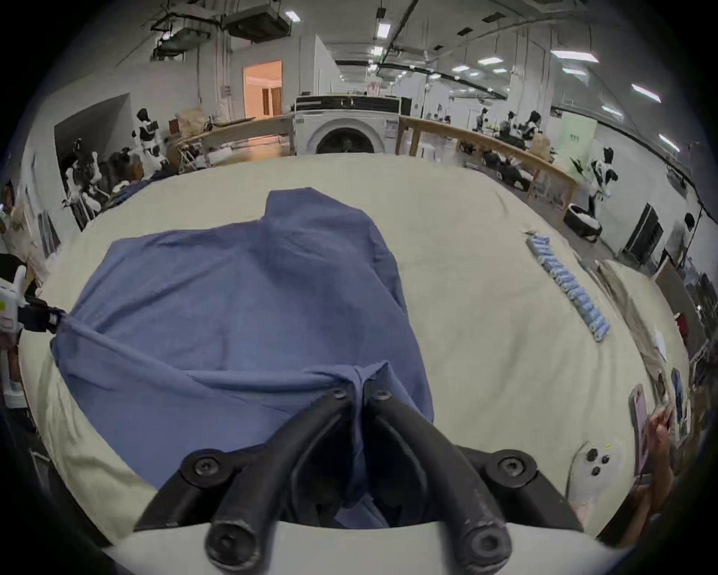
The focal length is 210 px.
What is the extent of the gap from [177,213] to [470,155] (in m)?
6.332

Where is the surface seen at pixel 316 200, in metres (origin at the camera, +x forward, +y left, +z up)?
(0.269, 0.058, 0.119)

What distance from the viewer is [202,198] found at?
42.4 cm

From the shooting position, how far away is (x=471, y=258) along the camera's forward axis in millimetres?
286

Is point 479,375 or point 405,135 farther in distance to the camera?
point 405,135

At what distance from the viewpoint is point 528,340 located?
191 millimetres

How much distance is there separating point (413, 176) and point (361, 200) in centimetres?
25.8

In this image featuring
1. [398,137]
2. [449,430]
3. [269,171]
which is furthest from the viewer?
[398,137]

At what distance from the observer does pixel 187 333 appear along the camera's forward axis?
0.671 ft

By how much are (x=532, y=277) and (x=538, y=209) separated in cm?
325.3

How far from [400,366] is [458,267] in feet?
0.576

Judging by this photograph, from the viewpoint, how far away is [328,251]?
0.216 metres

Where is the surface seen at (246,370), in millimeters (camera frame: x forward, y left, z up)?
(187, 115, -84)

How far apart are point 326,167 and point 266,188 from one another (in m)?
0.214

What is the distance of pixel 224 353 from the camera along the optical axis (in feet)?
0.648

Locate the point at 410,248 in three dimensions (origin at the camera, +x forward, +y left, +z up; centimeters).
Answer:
(29.1, -7.3, 5.6)

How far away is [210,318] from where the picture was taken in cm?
19.6

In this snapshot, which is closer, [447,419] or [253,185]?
[447,419]

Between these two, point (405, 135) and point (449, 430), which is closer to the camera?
point (449, 430)

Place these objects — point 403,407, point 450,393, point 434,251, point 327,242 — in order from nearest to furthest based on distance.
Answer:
point 403,407
point 450,393
point 327,242
point 434,251

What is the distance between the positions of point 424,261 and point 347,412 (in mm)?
213

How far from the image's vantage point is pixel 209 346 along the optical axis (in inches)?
7.92

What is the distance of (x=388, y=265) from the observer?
23.7cm
